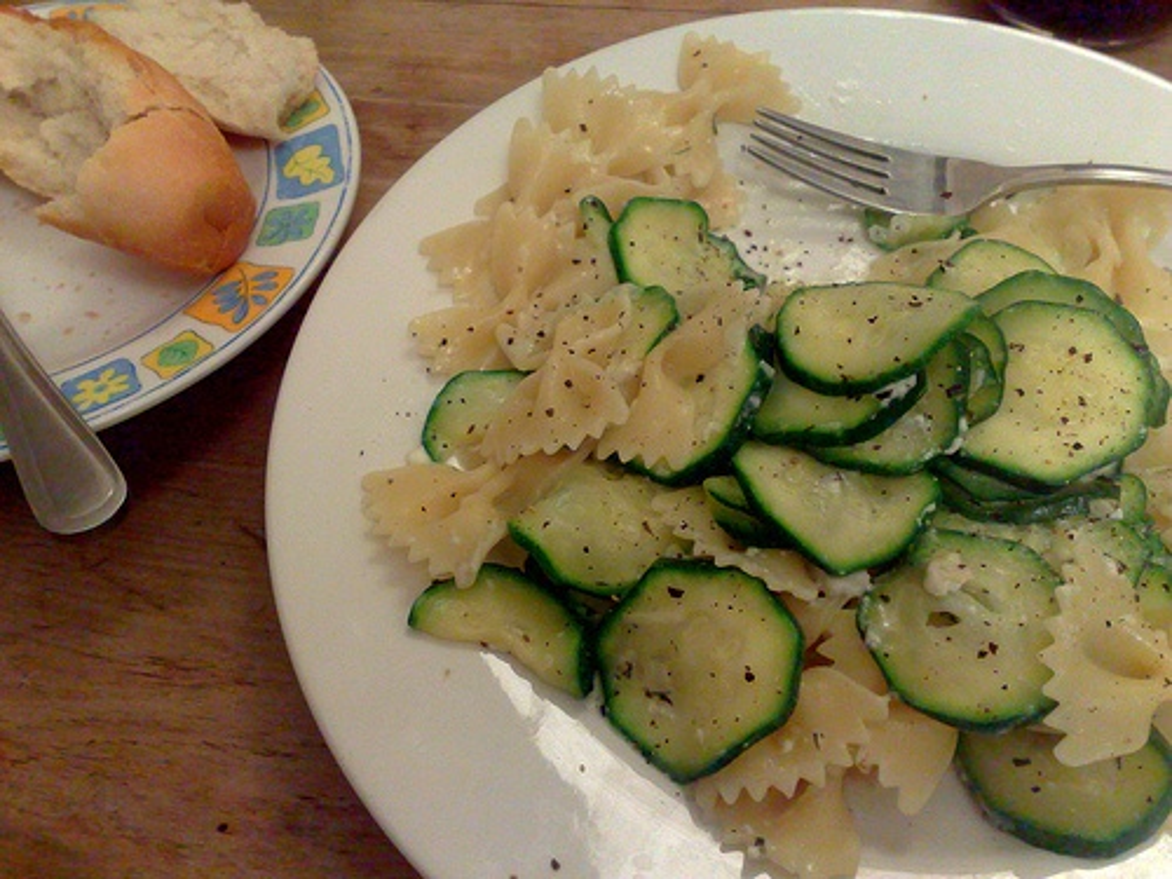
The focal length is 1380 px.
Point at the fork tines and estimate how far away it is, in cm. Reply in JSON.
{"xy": [821, 155], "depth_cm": 36.6}
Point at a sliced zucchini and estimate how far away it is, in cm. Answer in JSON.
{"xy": [699, 666], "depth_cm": 27.9}
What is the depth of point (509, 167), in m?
0.370
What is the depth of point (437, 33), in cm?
47.8
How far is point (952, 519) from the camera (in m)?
0.300
